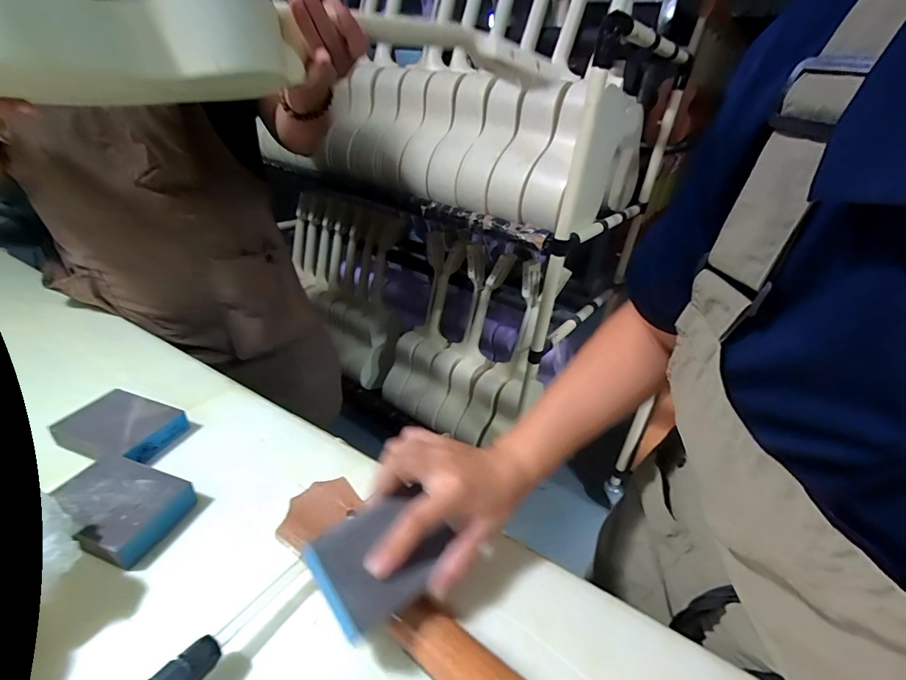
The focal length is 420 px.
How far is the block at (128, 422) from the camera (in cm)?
43.1
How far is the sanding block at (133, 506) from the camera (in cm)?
35.6
